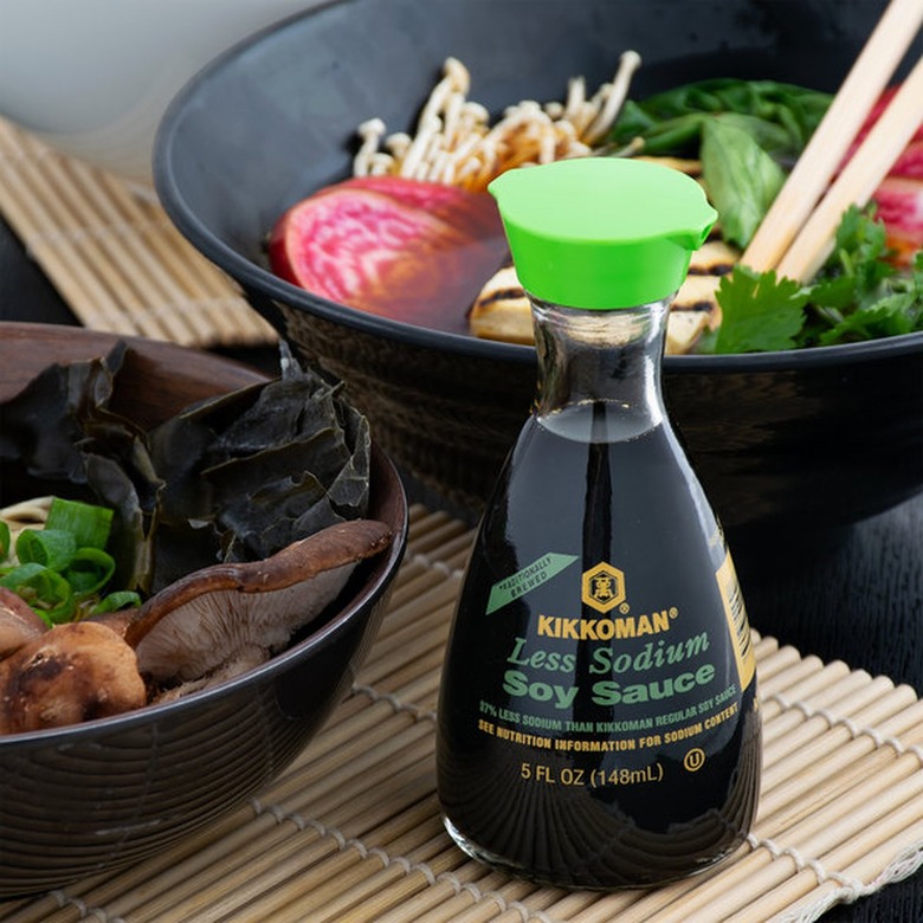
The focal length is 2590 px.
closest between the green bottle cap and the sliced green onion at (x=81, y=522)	the green bottle cap
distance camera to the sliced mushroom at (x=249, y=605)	49.0 centimetres
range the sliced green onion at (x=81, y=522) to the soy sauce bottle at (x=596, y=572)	13.4 centimetres
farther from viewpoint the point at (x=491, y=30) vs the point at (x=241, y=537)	the point at (x=491, y=30)
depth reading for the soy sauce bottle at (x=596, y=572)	48.0 centimetres
